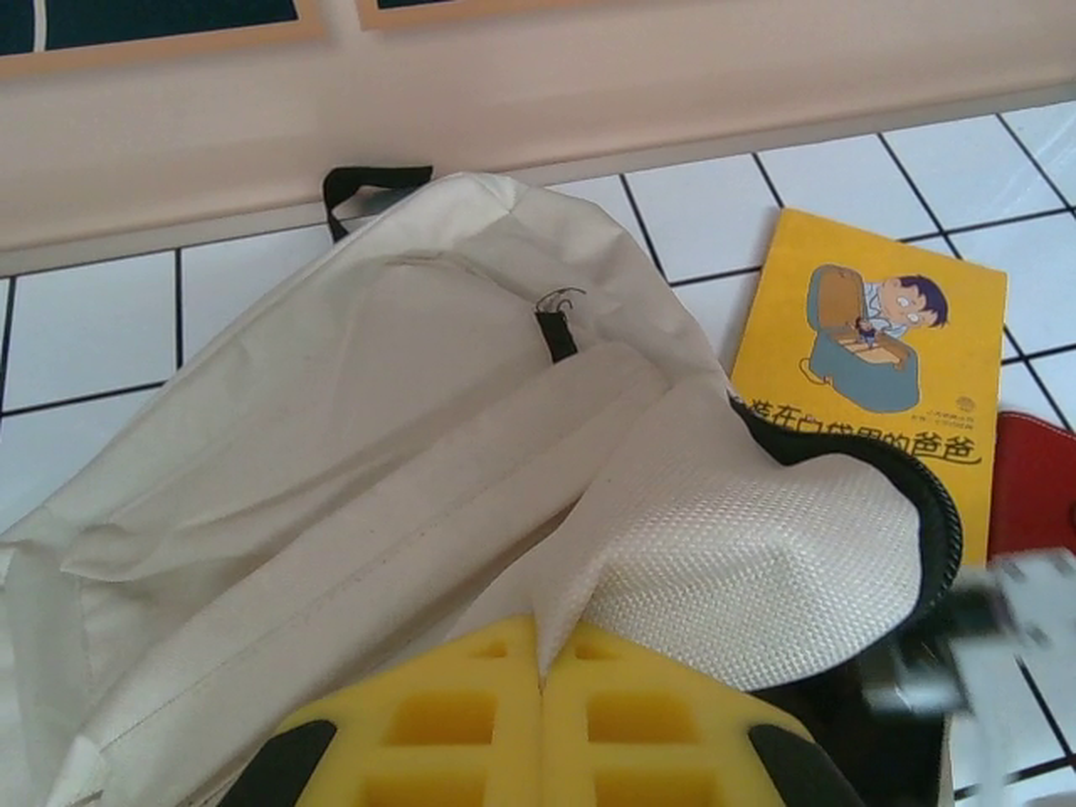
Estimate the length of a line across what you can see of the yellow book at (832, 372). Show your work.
Real size ≈ 14.2 cm
Endpoints: (742, 345), (994, 421)
Size in pixels = √((994 − 742)² + (421 − 345)²) = 263 px
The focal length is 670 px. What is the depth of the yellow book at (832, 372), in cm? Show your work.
Depth = focal length × real size ÷ size in pixels = 670 × 14.2 ÷ 263 = 36.2 cm
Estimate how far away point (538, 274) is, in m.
0.36
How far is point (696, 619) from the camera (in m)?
0.09
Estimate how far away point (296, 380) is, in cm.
34.4
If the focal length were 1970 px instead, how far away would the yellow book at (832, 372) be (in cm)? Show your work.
Depth = focal length × real size ÷ size in pixels = 1970 × 14.2 ÷ 263 = 106.4 cm
